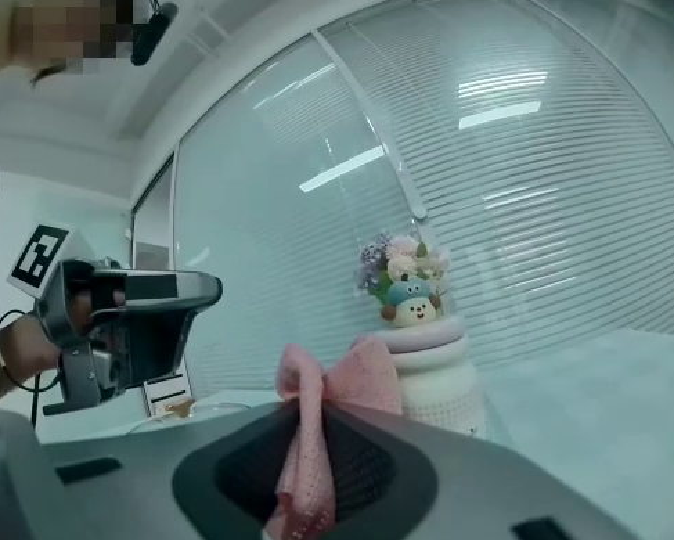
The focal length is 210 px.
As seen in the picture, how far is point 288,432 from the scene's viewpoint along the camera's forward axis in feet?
0.266

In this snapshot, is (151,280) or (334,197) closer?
(151,280)

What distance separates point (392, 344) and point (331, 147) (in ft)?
2.251

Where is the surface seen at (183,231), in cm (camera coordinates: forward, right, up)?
(92.0, -78.6, 22.1)

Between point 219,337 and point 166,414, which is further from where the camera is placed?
point 219,337

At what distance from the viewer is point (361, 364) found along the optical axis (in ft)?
0.346

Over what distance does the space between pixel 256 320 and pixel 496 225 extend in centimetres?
73.9

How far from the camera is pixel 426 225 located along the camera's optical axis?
493 millimetres

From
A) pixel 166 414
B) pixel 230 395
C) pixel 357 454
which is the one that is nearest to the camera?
pixel 357 454

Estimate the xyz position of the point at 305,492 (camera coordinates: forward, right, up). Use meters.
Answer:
(0.065, -0.012, -0.103)

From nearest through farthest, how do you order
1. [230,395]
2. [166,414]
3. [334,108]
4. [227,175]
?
[166,414] → [230,395] → [334,108] → [227,175]

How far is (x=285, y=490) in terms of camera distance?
0.065 metres

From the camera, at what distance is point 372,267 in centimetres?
38.0

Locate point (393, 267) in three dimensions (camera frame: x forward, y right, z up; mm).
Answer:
(330, 90, 4)

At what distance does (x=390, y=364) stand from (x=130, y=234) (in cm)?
228.7

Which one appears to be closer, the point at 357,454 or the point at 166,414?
the point at 357,454

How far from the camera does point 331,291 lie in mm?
580

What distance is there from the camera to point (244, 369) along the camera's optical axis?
0.658m

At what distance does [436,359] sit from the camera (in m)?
0.110

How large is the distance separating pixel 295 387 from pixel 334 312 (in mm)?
469

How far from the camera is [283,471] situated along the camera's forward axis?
0.232 ft

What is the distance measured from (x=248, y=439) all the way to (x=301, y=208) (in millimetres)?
657

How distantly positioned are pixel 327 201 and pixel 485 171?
0.433 meters
